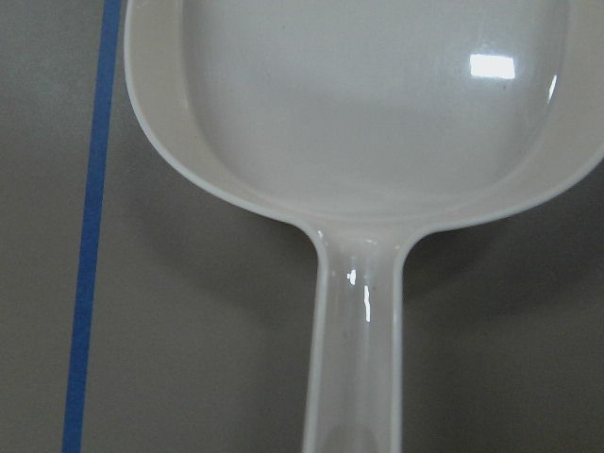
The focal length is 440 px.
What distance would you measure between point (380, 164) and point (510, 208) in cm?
8.0

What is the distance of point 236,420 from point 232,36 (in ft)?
0.663

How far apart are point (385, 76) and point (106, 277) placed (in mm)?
182

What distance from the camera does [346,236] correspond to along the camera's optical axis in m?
0.174

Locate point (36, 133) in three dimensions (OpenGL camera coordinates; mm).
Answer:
(-150, 54, -247)

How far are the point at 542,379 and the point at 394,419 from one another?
3.99 inches

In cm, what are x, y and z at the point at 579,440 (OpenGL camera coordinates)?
(13.1, -10.0, -20.6)

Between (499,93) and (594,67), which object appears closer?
(594,67)

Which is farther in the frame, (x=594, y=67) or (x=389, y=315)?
(x=594, y=67)

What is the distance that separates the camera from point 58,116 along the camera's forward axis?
24.7 cm

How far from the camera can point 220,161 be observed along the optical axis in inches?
8.93

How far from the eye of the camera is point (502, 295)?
0.217 meters

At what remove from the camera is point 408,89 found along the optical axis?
229mm

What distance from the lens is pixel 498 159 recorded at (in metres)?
0.220

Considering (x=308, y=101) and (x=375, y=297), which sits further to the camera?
(x=308, y=101)

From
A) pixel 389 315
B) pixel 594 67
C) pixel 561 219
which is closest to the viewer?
pixel 389 315

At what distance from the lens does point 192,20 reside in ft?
0.783

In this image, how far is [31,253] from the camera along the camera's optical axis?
0.239 m

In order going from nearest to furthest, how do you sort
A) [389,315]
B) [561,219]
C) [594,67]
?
[389,315] → [594,67] → [561,219]

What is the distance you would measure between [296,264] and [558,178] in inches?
4.82

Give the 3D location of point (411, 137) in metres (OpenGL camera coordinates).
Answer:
(0.056, 0.047, -0.226)

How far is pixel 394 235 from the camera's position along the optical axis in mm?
172

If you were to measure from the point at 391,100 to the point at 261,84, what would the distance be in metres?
0.069
